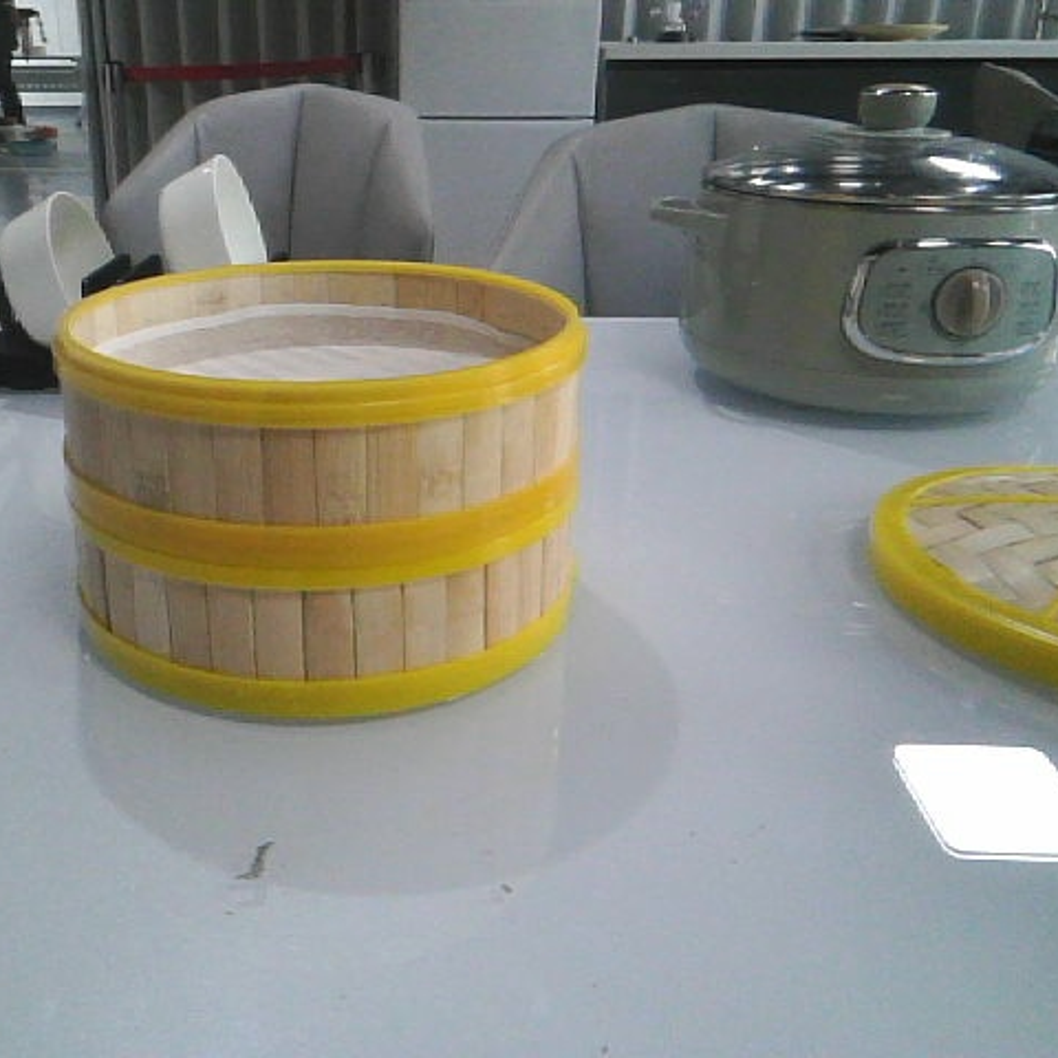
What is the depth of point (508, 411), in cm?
38.4
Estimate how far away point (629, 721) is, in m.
0.406
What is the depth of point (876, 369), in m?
0.656
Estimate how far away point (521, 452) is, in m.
0.398
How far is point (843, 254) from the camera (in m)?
0.645
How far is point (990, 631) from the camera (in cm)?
42.8
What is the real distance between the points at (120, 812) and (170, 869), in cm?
3.5
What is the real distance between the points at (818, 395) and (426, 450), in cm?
40.0
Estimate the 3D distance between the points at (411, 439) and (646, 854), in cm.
15.4
